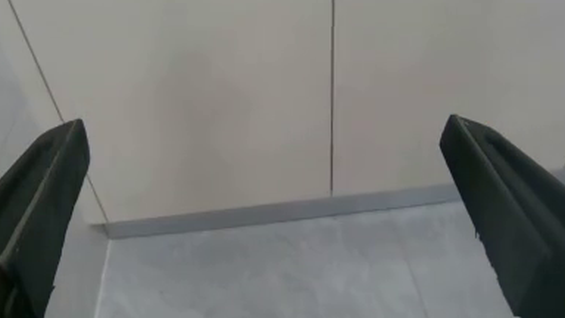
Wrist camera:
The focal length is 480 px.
I'd like to know the distance between the plinth strip seen at [353, 203] and point [480, 259].
1) 242 millimeters
2) 122 millimeters
1)

If you measured straight from point [499, 47] to point [359, 8] with a ruler, what would you get?
1) 107 millimeters
2) 223 millimeters
3) 52 millimeters
2)

Point [389, 253] from point [280, 143], distance?
1) 315 millimeters
2) 143 millimeters
3) 212 millimeters
1)

From where this photo was taken, how far away is the plinth strip seen at [353, 203]?
1) 180 millimeters
2) 315 millimeters
3) 551 millimeters
4) 965 millimeters
4)

Depth of point [371, 27] from the viewer?
1) 945 millimeters
2) 657 millimeters
2)

From the camera's point of view, is point [389, 253] more than 600 millimeters away?
1) No
2) Yes
2)

Which object lies further away from the lens, point [531, 111] or point [359, 8]?
1) point [359, 8]
2) point [531, 111]
2)

Is point [499, 47] farther from the camera than point [480, 259], or is it the other way around?
1) point [480, 259]
2) point [499, 47]
1)

